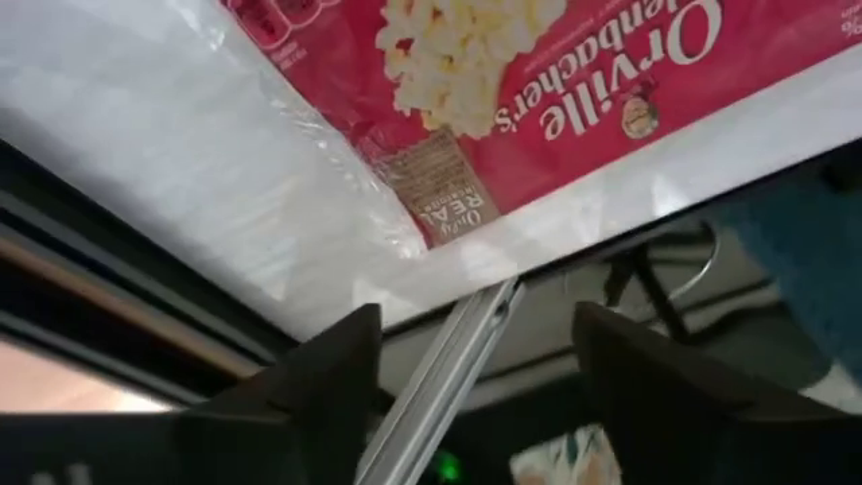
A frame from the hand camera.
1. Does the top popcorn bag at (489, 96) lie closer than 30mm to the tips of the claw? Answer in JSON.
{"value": false}
